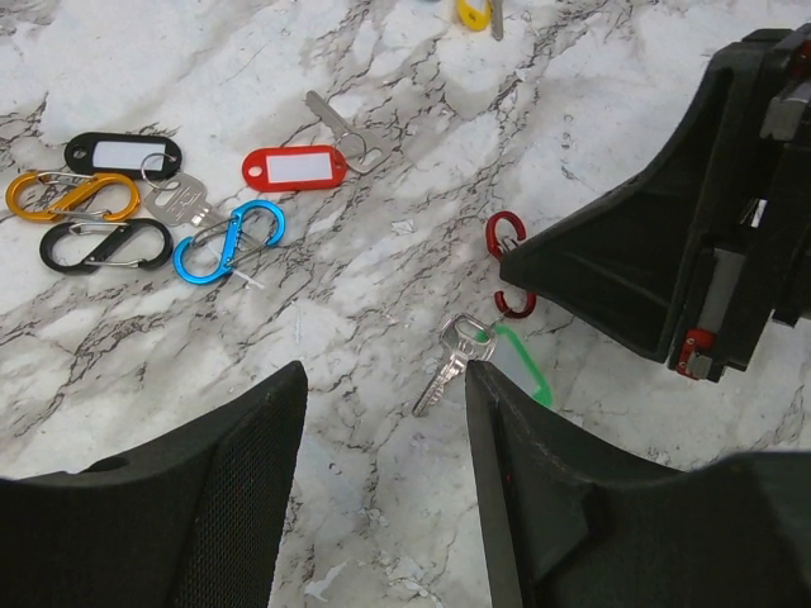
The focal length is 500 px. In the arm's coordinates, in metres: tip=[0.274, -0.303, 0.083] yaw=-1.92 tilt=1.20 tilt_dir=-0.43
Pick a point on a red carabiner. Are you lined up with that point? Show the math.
Red carabiner: at (497, 247)
Going straight down, the gripper lands at: (362, 403)
Gap right in the image ≈ 0.066 m
Gap up in the image ≈ 0.077 m
Image right, in the arm's axes = (cos(yaw), sin(yaw)) = (cos(-1.92), sin(-1.92)) = (-0.342, -0.940)
Image up, in the arm's axes = (-sin(yaw), cos(yaw)) = (0.940, -0.342)
Move = gap right × image right + gap up × image up = 0.066 × (-0.342, -0.940) + 0.077 × (0.940, -0.342) = (0.050, -0.088) m
Target = tip + move = (0.274, -0.303) + (0.050, -0.088) = (0.324, -0.391) m
Length of the move = √(0.050² + (-0.088)²) = 0.101 m
Lined up (within 0.02 m)? 0.101 ≥ 0.02, so no
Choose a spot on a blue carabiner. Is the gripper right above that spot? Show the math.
Blue carabiner: at (237, 215)
Going straight down, the gripper lands at: (362, 403)
Gap right in the image ≈ -0.058 m
Gap up in the image ≈ 0.080 m
Image right, in the arm's axes = (cos(yaw), sin(yaw)) = (cos(-1.92), sin(-1.92)) = (-0.342, -0.940)
Image up, in the arm's axes = (-sin(yaw), cos(yaw)) = (0.940, -0.342)
Move = gap right × image right + gap up × image up = -0.058 × (-0.342, -0.940) + 0.080 × (0.940, -0.342) = (0.095, 0.027) m
Target = tip + move = (0.274, -0.303) + (0.095, 0.027) = (0.369, -0.276) m
Length of the move = √(0.095² + 0.027²) = 0.099 m
Lined up (within 0.02 m)? 0.099 ≥ 0.02, so no
